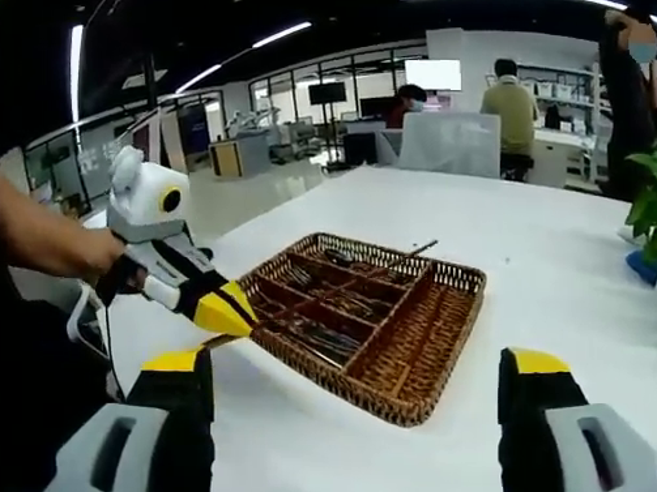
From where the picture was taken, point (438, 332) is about 34.4 centimeters away.
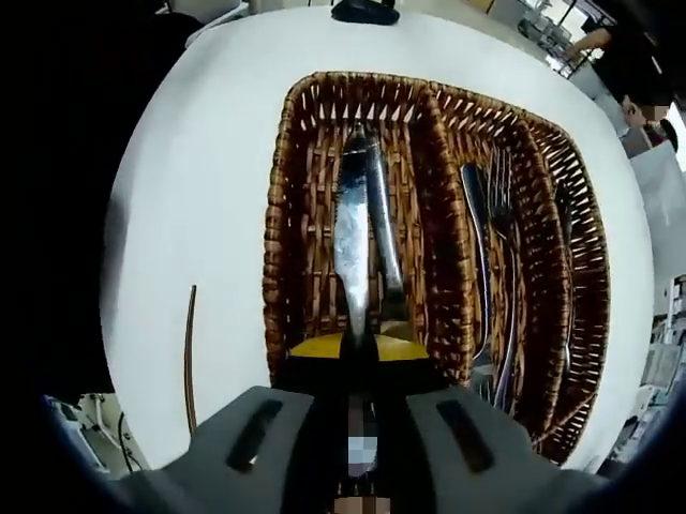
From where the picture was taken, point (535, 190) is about 12.1 centimeters away.
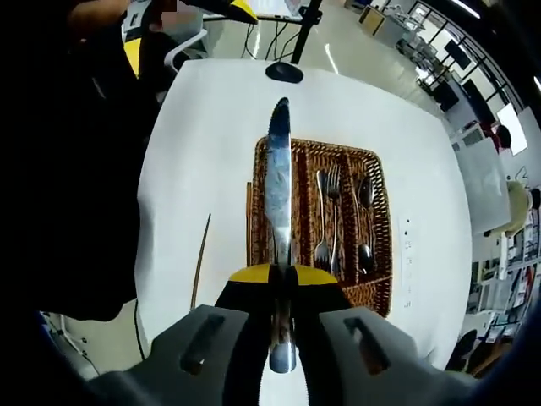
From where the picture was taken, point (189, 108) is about 33.8 centimeters away.
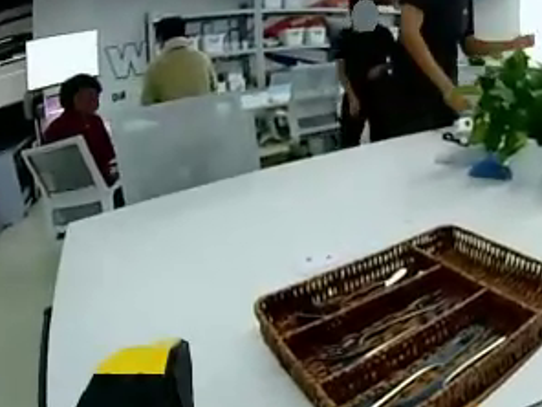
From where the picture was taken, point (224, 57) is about 521.2 centimeters away.
